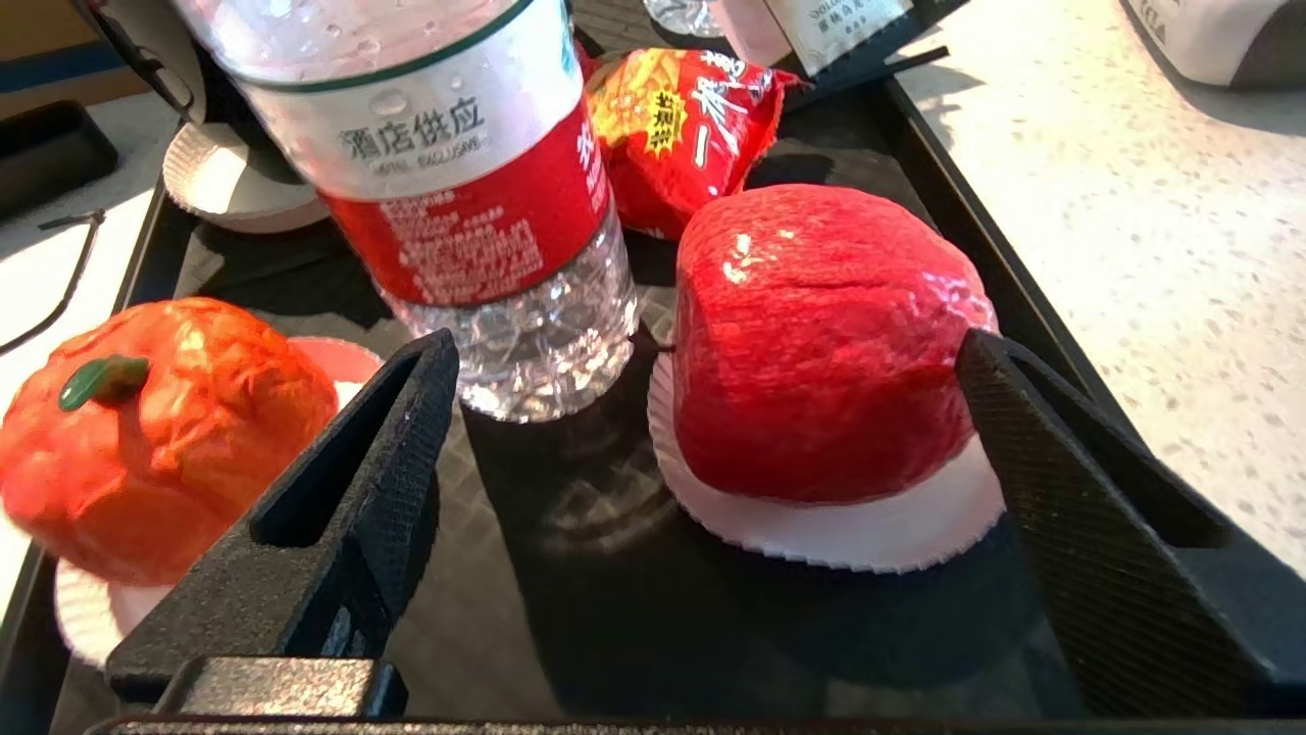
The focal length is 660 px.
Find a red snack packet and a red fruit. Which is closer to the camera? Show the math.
Red snack packet: pixel (682, 103), depth ≈ 21.8 cm
Red fruit: pixel (832, 297), depth ≈ 13.4 cm
Comparison: 13.4 < 21.8
Answer: red fruit
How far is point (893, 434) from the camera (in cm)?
13.7
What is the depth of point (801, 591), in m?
0.17
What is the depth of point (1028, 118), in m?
0.26
